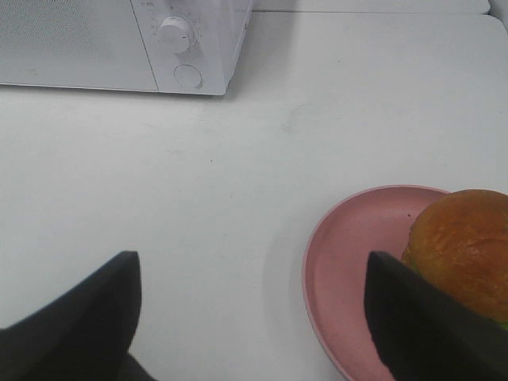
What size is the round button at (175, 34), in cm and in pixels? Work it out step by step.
Actual size: about 3.5 cm
Edge pixels: (167, 44), (188, 22)
Size in the image = sqrt((188 - 167)^2 + (44 - 22)^2) = 30 px
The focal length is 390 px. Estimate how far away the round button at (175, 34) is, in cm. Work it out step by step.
Depth = focal length * actual size / size in the image = 390 * 3.5 / 30 = 45.5 cm
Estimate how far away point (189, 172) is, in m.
0.458
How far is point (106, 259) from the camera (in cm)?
39.4
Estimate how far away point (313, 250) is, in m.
0.363
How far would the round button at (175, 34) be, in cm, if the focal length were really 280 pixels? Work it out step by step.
Depth = focal length * actual size / size in the image = 280 * 3.5 / 30 = 32.7 cm
